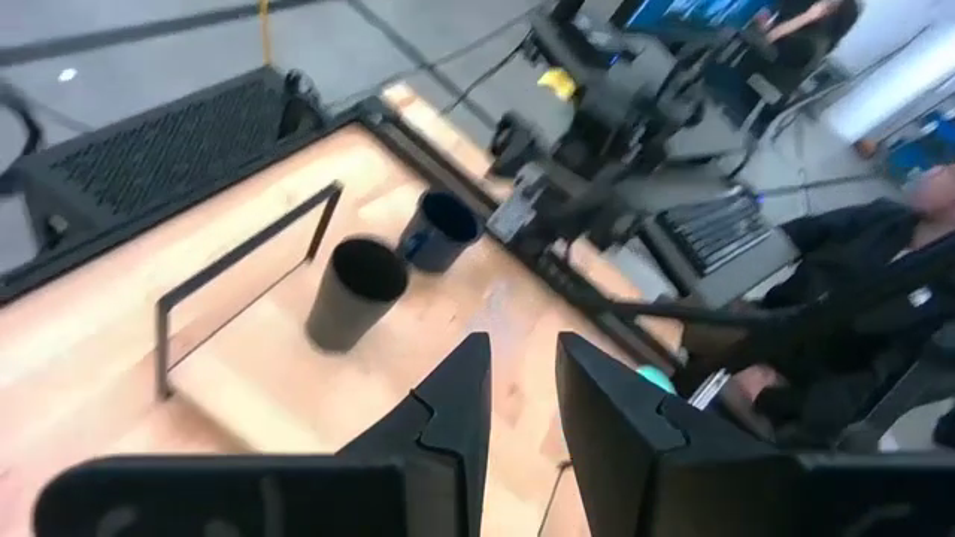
(1) What's the grasp width for the tall black cup at pixel (352, 296)?
Solution: approx. 0.065 m
(2) Estimate depth: the tall black cup at pixel (352, 296).
Solution: approx. 0.426 m
